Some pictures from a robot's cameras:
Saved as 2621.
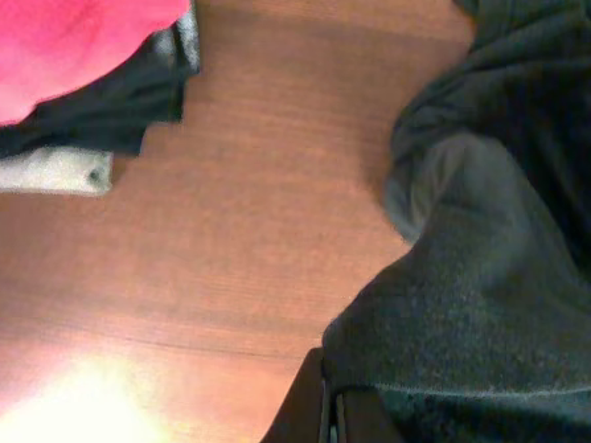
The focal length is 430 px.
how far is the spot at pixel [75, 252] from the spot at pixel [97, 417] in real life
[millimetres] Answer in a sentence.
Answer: The distance of the spot at pixel [97, 417] from the spot at pixel [75, 252] is about 136 mm.
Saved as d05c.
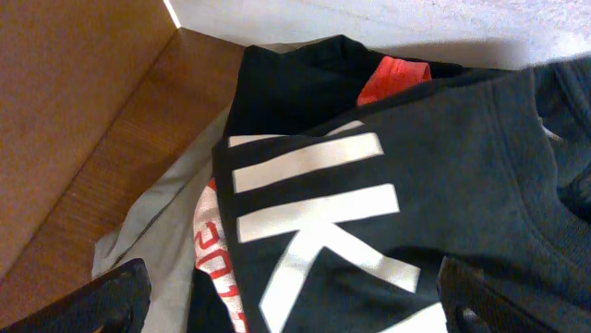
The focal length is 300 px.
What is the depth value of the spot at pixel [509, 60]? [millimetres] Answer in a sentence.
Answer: Looking through the camera, the spot at pixel [509, 60] is about 232 mm away.
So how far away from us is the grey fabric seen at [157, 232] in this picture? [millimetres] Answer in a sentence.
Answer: The distance from the camera to the grey fabric seen at [157, 232] is 248 mm.
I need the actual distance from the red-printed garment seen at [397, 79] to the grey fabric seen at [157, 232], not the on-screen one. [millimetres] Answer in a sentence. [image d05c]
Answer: The 3D distance between the red-printed garment seen at [397, 79] and the grey fabric seen at [157, 232] comes to 227 mm.
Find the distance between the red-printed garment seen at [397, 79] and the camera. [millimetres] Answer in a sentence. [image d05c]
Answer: The camera is separated from the red-printed garment seen at [397, 79] by 226 mm.
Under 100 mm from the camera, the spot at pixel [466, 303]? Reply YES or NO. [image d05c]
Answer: YES
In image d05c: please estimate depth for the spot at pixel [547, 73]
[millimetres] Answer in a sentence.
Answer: Seen from the camera, the spot at pixel [547, 73] lies at a depth of 187 mm.
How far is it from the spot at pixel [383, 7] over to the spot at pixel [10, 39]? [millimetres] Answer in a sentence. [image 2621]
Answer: The actual distance between the spot at pixel [383, 7] and the spot at pixel [10, 39] is close to 253 mm.
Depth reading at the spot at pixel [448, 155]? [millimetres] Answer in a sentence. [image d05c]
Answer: The spot at pixel [448, 155] appears at a camera distance of 167 mm.
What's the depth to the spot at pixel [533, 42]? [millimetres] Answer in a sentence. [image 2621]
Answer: From the lens, the spot at pixel [533, 42] is about 313 mm away.
